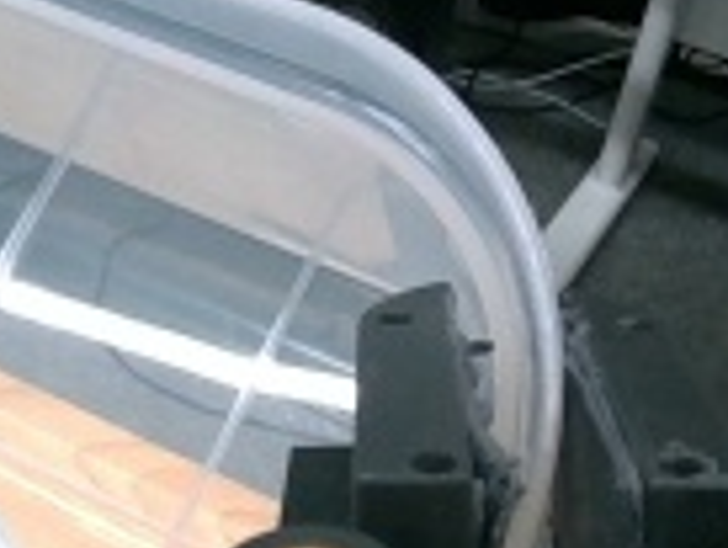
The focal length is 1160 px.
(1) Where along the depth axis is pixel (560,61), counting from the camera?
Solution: About 186.7 cm
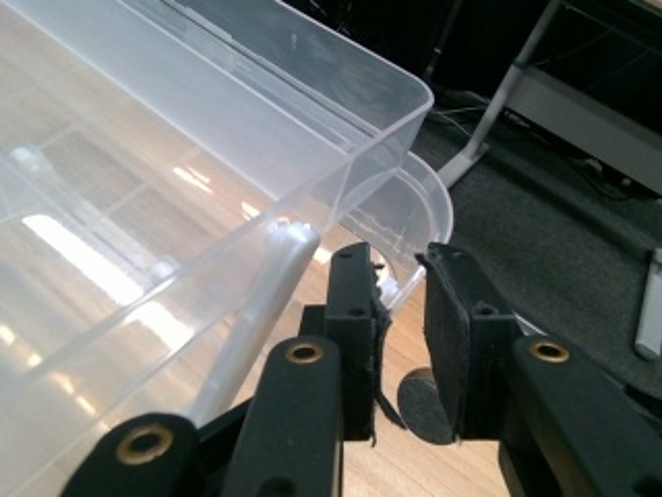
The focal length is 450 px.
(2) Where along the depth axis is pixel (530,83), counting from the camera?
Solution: About 133.8 cm
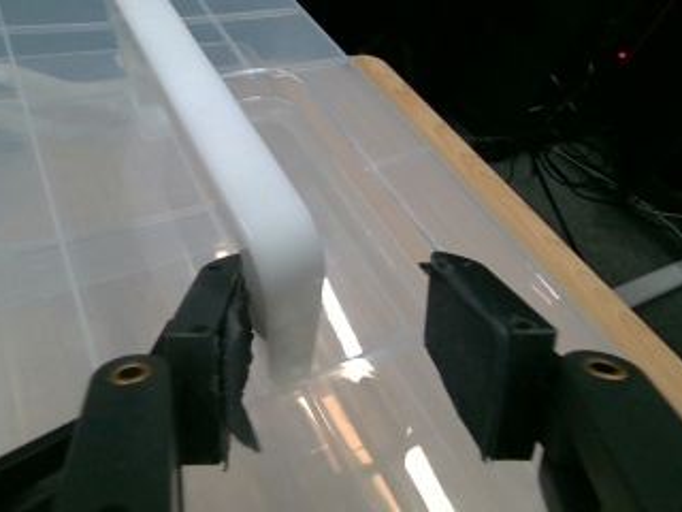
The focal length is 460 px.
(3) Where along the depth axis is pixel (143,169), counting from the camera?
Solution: About 33.8 cm
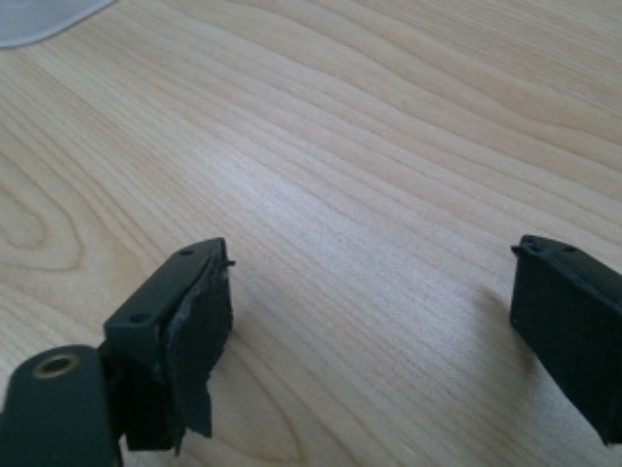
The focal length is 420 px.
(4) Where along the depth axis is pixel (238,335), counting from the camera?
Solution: About 10.7 cm
